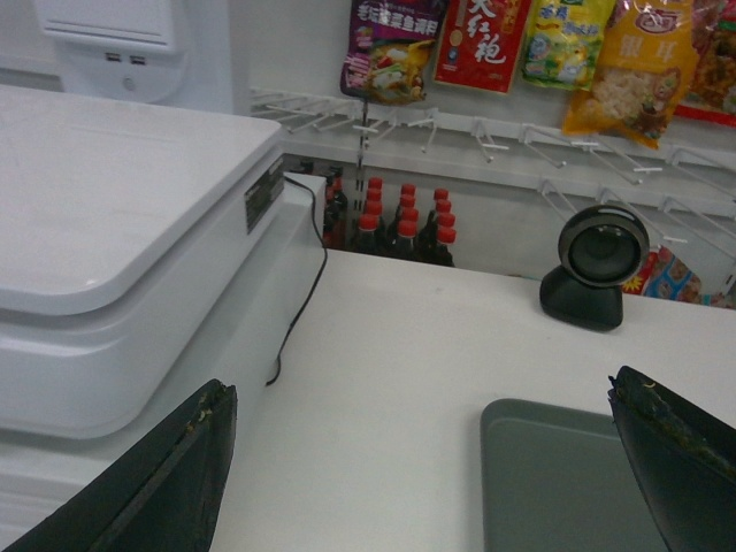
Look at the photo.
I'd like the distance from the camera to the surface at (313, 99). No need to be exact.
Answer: 942 mm
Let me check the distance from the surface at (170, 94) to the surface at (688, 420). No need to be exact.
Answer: 516 mm
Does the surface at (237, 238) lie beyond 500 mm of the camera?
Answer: no
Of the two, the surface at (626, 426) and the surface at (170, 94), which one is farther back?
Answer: the surface at (170, 94)
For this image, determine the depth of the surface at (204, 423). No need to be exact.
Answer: 85 mm
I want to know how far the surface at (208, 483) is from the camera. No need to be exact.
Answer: 90 mm
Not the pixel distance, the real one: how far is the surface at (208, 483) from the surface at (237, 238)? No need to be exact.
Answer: 237 mm
